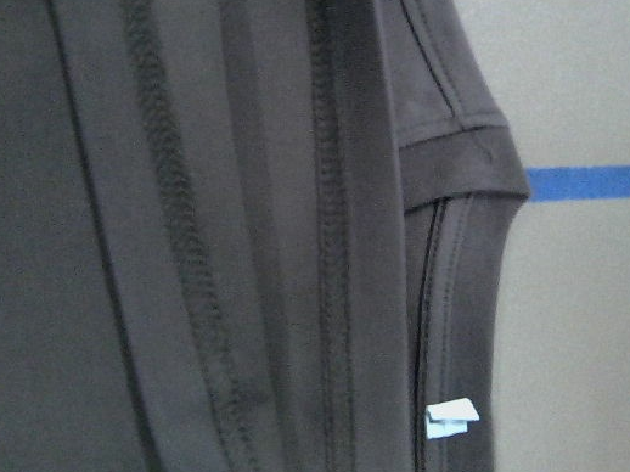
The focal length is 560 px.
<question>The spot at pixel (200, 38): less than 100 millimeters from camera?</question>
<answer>Nope.</answer>
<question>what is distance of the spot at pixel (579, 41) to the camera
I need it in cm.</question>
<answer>The spot at pixel (579, 41) is at a depth of 16.1 centimeters.</answer>
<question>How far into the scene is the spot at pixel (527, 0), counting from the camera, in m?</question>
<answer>The distance between the lens and the spot at pixel (527, 0) is 0.156 meters.</answer>
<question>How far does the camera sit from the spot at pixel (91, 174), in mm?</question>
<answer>The spot at pixel (91, 174) appears at a camera distance of 131 millimeters.</answer>
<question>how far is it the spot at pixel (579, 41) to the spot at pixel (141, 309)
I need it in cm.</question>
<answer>The vector from the spot at pixel (579, 41) to the spot at pixel (141, 309) has a length of 14.2 centimeters.</answer>
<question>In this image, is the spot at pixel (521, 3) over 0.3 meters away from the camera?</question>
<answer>Nope.</answer>
